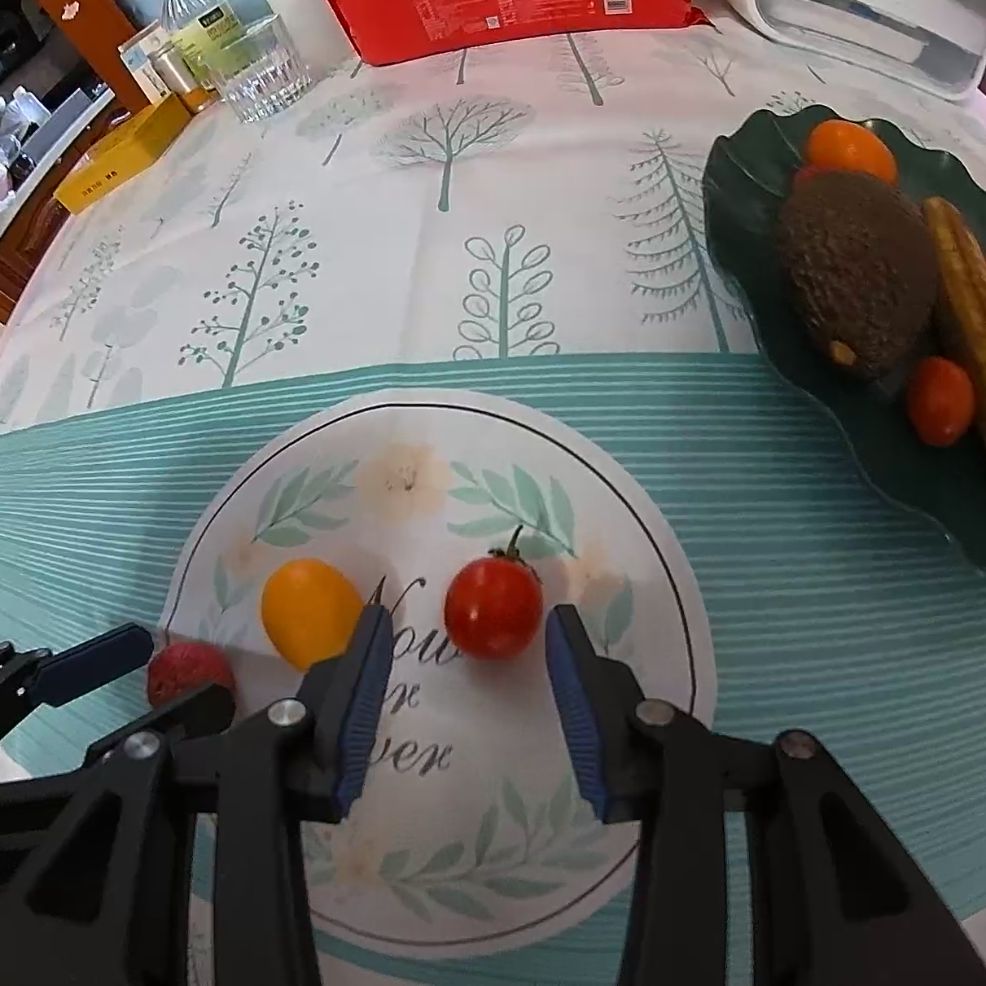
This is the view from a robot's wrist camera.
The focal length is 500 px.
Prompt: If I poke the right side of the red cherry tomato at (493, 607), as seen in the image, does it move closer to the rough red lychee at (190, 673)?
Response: yes

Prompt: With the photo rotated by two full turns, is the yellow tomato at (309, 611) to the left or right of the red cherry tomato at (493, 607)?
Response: left

